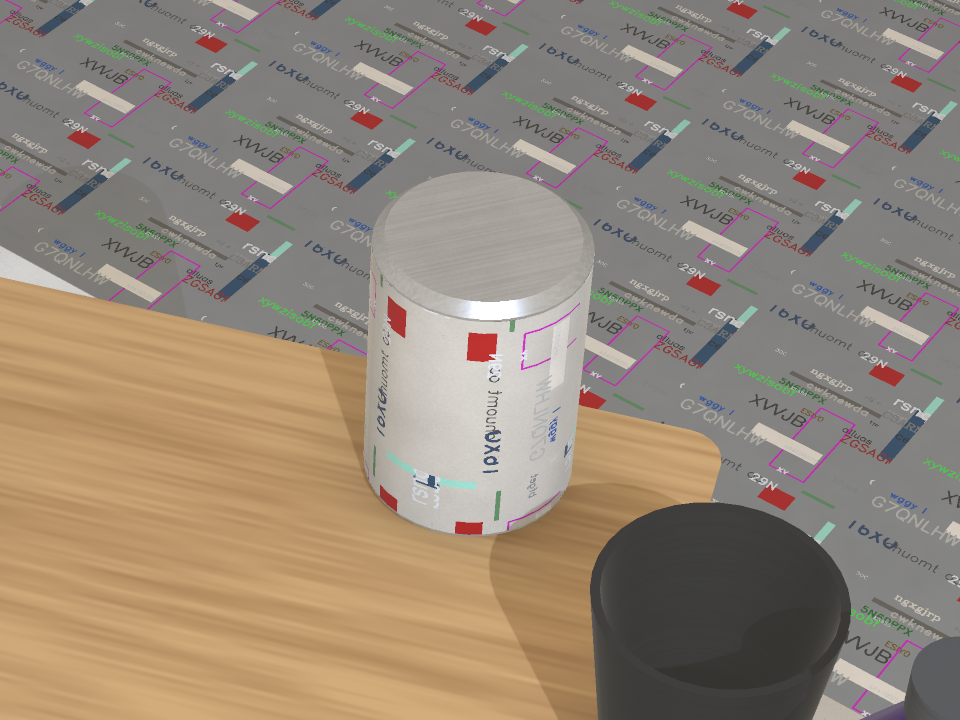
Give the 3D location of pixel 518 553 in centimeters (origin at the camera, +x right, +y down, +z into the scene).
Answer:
(1.3, 6.7, 100.2)

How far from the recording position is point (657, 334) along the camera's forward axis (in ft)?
8.016

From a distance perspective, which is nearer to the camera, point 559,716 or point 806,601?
point 806,601

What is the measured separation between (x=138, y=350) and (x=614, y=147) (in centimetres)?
158.8

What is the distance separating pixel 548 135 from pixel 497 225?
167.9 cm

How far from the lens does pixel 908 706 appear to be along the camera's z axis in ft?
2.477

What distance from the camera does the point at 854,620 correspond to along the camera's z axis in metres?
2.219

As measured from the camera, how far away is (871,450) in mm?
2355

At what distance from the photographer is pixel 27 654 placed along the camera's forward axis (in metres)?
0.957

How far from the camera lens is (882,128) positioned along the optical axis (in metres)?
2.664

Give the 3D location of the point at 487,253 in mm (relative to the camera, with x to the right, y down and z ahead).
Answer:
(2, -35, 949)

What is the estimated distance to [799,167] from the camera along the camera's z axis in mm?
2616

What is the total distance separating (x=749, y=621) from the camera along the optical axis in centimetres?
91.0

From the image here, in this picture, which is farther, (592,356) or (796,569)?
(592,356)

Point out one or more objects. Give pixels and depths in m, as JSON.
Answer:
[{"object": "can", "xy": [475, 351], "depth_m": 0.941}]

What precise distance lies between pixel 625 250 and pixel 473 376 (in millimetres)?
1580

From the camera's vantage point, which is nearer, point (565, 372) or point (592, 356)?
point (565, 372)

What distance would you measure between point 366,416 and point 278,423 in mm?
50
